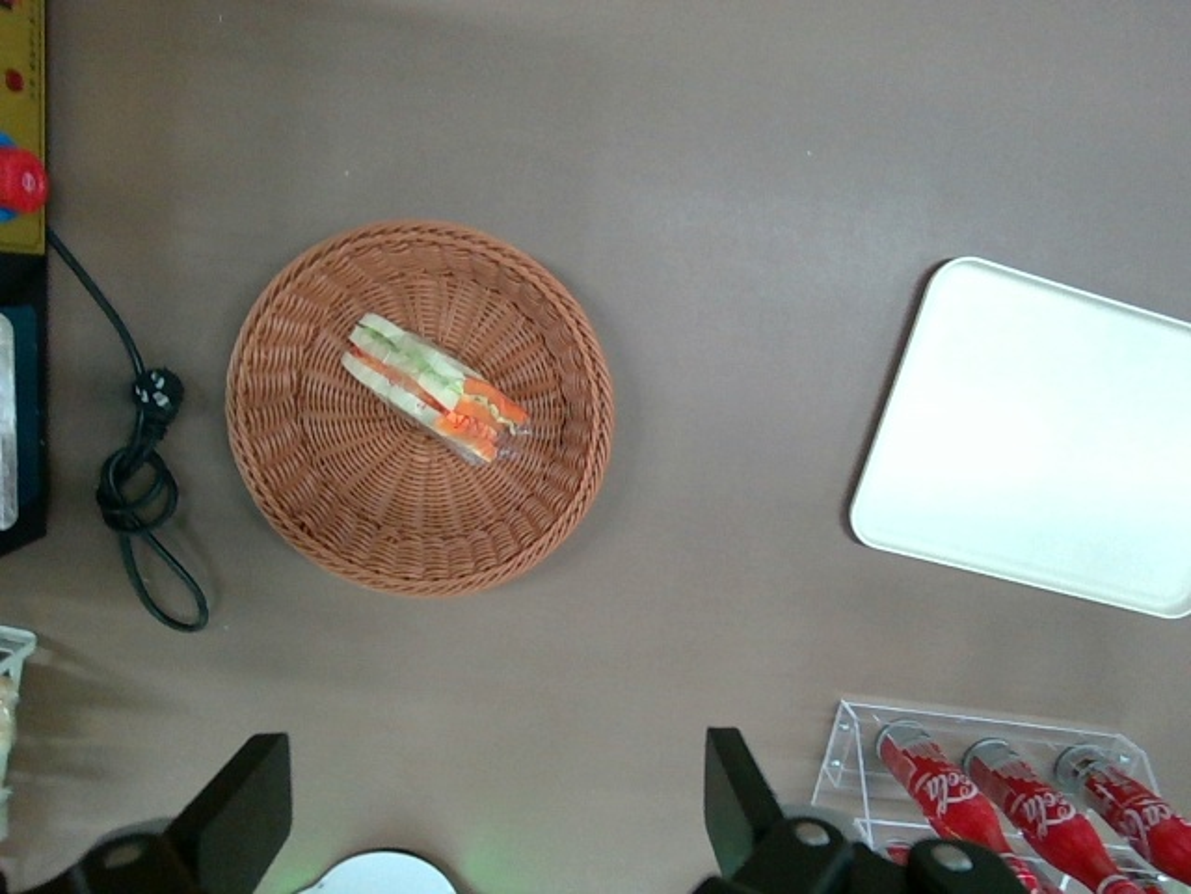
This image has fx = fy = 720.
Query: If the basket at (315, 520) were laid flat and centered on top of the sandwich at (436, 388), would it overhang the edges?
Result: yes
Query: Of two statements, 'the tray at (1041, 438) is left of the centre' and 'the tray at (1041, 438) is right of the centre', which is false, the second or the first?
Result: the first
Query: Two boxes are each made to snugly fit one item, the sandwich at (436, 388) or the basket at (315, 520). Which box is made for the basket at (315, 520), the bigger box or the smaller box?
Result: the bigger box
